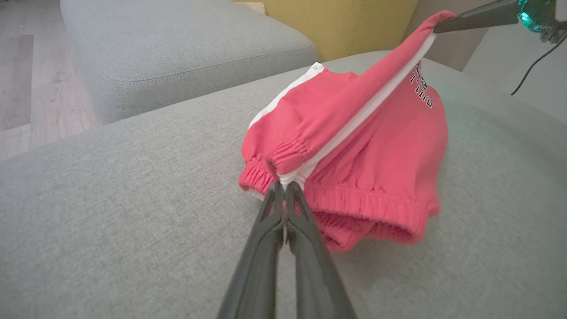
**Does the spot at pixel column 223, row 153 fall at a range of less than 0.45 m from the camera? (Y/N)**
Y

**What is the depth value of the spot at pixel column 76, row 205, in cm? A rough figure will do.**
About 15 cm.

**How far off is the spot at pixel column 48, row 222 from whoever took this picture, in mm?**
Around 144 mm.

